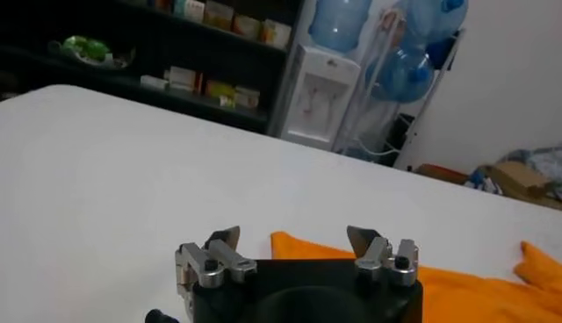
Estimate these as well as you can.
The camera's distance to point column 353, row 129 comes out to 1.96 m.
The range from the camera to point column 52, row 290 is 0.19 m.
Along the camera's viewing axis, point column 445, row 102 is 1.93 m out.
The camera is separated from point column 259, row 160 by 0.42 m.
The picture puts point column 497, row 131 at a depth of 2.04 m.
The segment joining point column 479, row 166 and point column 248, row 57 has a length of 1.86 m.
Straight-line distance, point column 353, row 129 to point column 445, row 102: 0.64 m.
